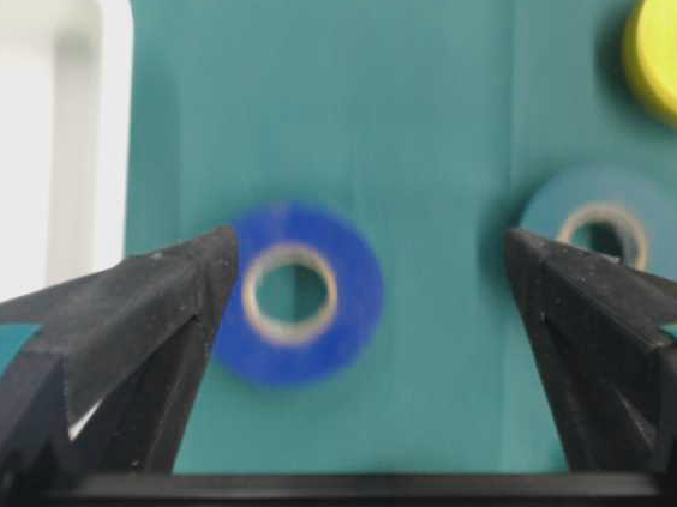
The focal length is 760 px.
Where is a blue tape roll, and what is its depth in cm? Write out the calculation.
Position in the image: (270, 351)
Opposite edges: (288, 385), (316, 209)
Size in pixels = sqrt((316 - 288)^2 + (385 - 209)^2) = 178 px
Physical size: about 7.0 cm
Depth = focal length * physical size / size in pixels = 760 * 7.0 / 178 = 29.9 cm
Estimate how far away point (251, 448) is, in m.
0.316
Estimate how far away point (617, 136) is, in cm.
33.5
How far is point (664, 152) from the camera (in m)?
0.336
